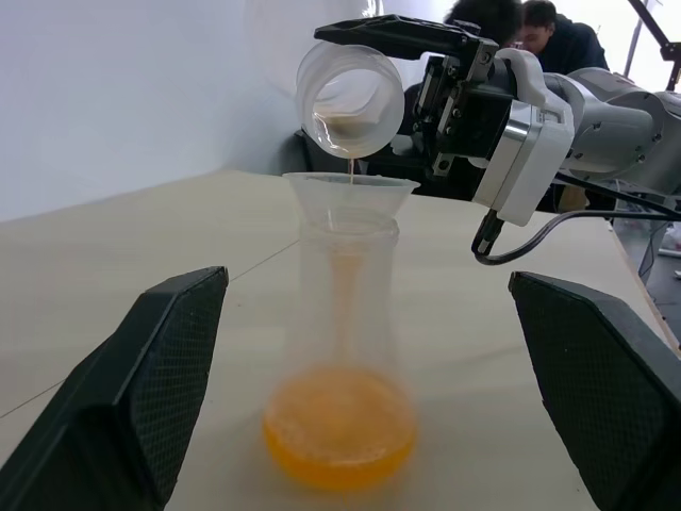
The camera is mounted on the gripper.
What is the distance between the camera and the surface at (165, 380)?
~0.067 metres
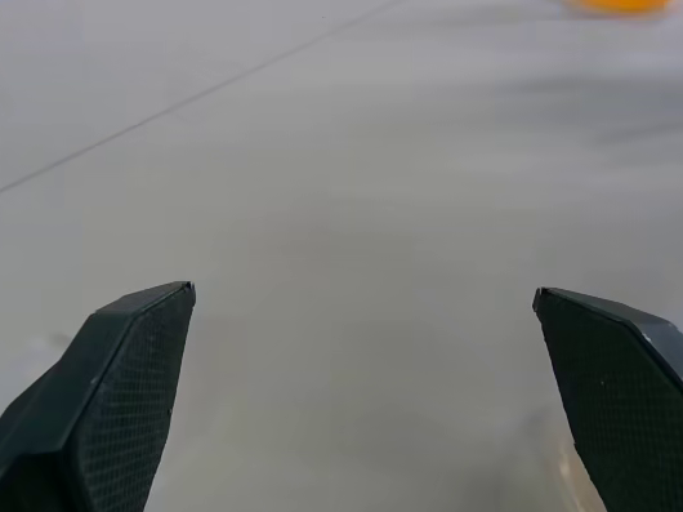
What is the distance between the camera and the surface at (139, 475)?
~0.070 metres
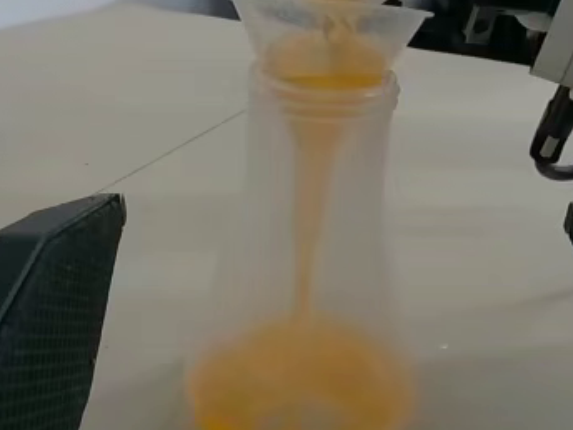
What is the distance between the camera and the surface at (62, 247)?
~0.078 metres
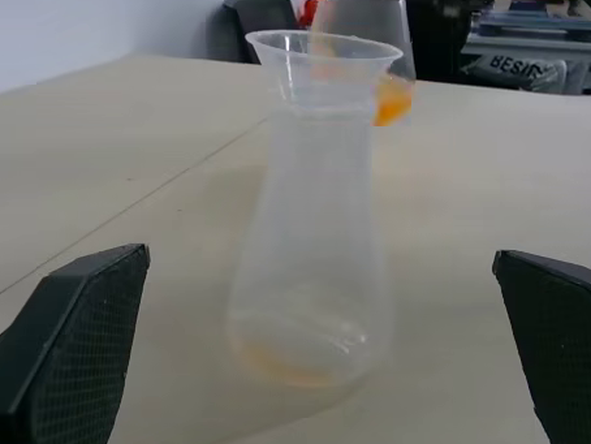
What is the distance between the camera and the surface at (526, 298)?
~0.091 metres
